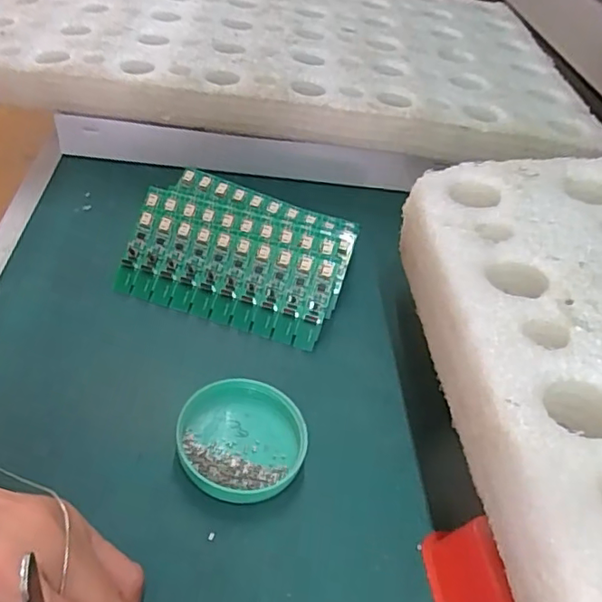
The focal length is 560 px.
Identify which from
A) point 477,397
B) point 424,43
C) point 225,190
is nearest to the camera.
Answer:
point 477,397

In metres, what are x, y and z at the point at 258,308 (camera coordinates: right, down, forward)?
(-0.028, 0.004, 0.356)

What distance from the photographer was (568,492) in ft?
0.624

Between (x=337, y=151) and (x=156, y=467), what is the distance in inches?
11.39

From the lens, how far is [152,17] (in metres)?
0.512

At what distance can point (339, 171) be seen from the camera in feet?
1.560

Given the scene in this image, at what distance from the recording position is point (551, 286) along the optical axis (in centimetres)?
25.9

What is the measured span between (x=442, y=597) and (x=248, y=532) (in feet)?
0.291

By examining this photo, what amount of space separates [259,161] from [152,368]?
219 millimetres

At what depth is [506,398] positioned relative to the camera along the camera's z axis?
0.702 ft

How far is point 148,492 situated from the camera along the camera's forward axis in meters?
0.266

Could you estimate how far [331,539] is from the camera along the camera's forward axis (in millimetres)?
271

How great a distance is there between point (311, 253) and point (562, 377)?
178 mm

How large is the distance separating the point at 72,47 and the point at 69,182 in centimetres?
11.4

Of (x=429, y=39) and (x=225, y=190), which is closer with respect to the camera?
(x=225, y=190)

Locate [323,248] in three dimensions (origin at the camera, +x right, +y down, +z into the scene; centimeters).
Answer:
(1.4, -3.4, 36.8)

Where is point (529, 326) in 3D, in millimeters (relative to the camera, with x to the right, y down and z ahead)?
(91, 10, 241)

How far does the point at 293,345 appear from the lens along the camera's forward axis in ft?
1.159

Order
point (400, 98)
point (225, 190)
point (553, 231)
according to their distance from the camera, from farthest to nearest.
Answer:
1. point (400, 98)
2. point (225, 190)
3. point (553, 231)

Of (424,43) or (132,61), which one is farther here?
(424,43)

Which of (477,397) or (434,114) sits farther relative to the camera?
(434,114)

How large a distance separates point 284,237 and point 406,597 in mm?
216

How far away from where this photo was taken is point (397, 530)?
0.278m
